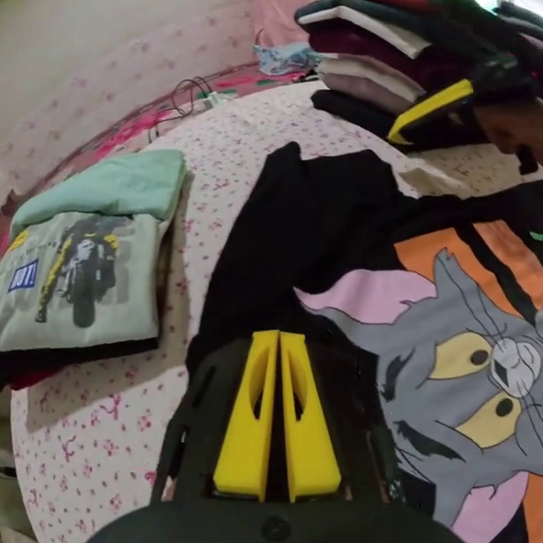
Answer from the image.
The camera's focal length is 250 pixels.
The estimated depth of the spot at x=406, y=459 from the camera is 12.4 centimeters.
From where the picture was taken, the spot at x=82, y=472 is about 16.2 centimeters away.
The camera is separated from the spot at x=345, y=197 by 28.3 centimeters.
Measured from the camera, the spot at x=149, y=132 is 102.3 centimeters away.
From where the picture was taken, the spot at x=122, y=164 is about 35.7 centimeters away.
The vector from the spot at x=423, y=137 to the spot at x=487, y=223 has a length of 18.1 centimeters.
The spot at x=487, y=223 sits 23.4 centimeters from the camera.
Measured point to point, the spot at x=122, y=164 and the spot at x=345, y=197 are 34.4 centimeters apart.
